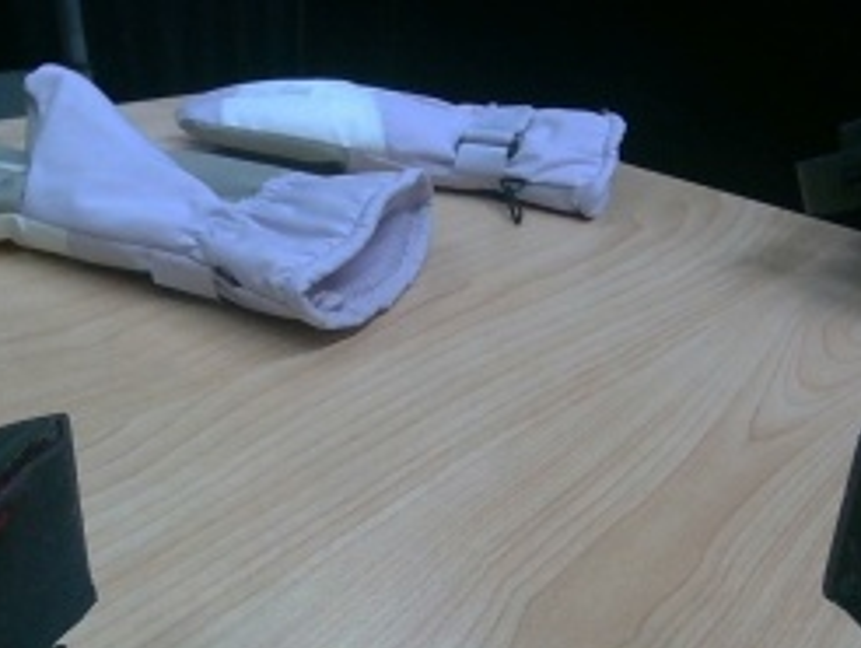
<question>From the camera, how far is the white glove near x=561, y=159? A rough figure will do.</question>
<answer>Looks like 0.39 metres.</answer>
